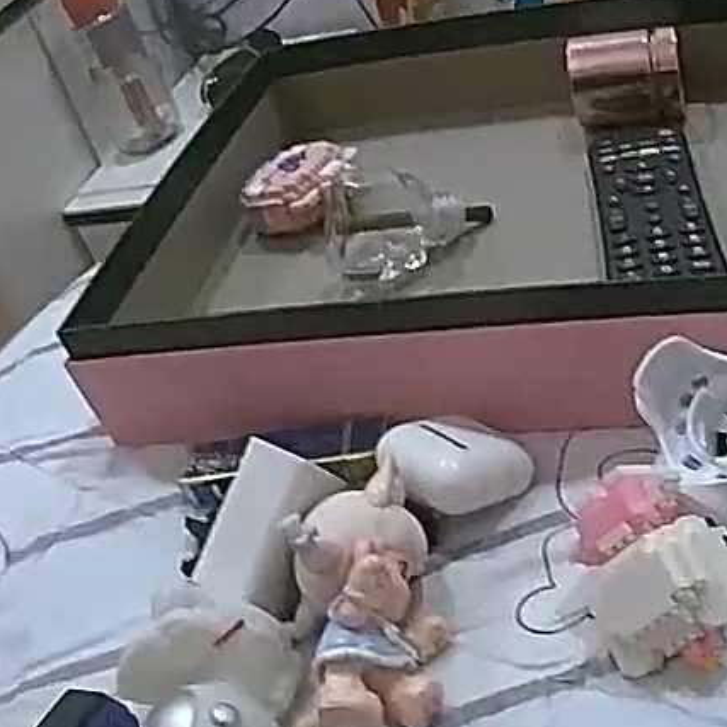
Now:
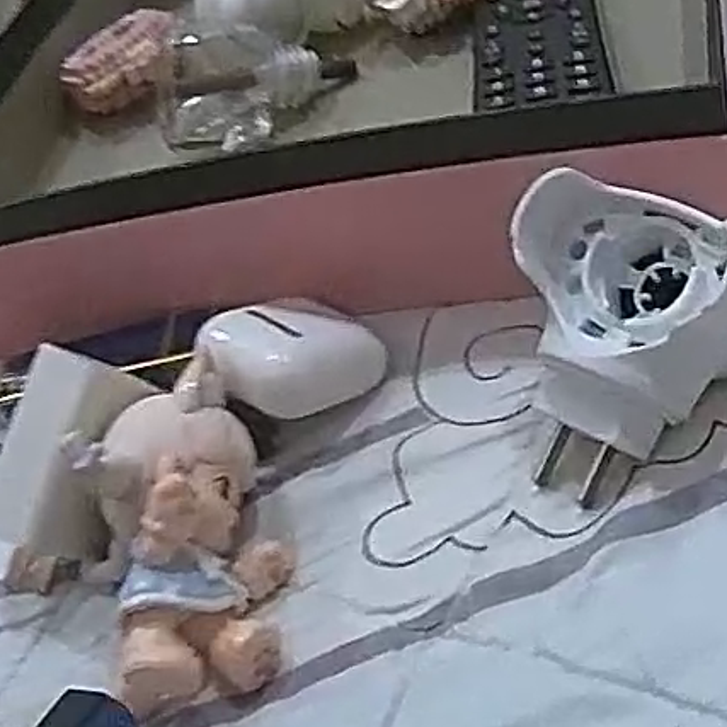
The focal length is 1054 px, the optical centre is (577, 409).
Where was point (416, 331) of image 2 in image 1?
[557, 448]
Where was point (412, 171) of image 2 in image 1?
[568, 321]
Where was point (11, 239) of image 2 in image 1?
[205, 345]
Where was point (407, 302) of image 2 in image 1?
[550, 424]
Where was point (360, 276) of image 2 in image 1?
[511, 401]
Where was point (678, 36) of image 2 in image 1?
out of view
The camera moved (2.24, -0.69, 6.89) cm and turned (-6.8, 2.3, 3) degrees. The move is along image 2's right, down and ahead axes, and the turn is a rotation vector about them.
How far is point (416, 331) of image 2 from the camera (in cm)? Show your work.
Same point in image 1: (557, 448)
Lens distortion: small
With the camera's turn undone = (557, 448) rotated by (6.8, -2.3, -3) degrees = (513, 325)
Disparity in x = 513 − 416 = 97 px
Pixels from centre = 513 − 577 = -64 px
Depth = (focal length × move right − pixels from centre × move ahead) ÷ disparity = (1054 × 2.24 − (-64) × 6.89) ÷ 97 = (2360.96 − (-440.96)) ÷ 97 = 2801.92 ÷ 97 = 28.9 cm
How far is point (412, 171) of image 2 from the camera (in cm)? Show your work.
Same point in image 1: (568, 321)
Lens distortion: small
With the camera's turn undone = (568, 321) rotated by (6.8, -2.3, -3) degrees = (517, 195)
Disparity in x = 517 − 412 = 105 px
Pixels from centre = 517 − 577 = -60 px
Depth = (focal length × move right − pixels from centre × move ahead) ÷ disparity = (1054 × 2.24 − (-60) × 6.89) ÷ 105 = (2360.96 − (-413.4)) ÷ 105 = 2774.36 ÷ 105 = 26.4 cm
